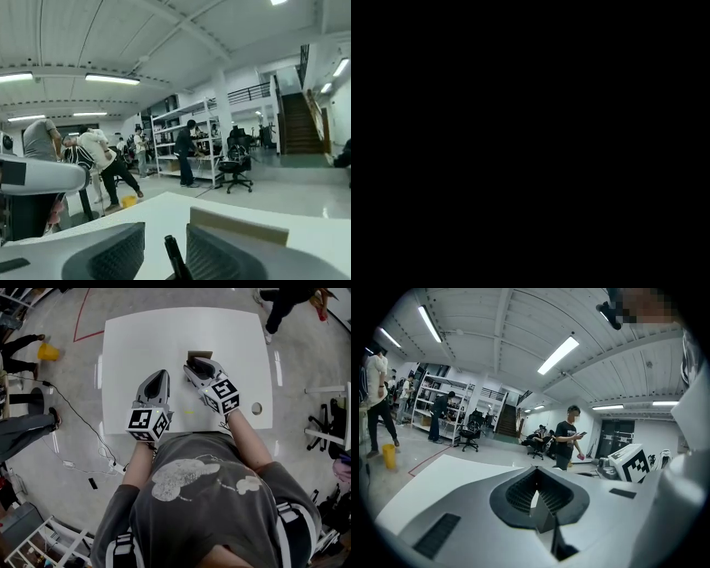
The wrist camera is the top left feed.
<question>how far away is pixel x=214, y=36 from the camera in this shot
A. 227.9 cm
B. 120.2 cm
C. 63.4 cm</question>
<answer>A</answer>
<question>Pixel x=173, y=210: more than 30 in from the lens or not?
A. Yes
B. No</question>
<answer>B</answer>
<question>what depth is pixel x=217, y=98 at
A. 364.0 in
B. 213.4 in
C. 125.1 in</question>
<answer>C</answer>
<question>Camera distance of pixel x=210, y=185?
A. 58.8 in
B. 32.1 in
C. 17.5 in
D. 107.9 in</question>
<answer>D</answer>
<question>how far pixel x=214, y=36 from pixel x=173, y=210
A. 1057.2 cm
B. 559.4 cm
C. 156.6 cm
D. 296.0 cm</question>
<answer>D</answer>
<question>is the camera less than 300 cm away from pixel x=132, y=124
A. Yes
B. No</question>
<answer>B</answer>
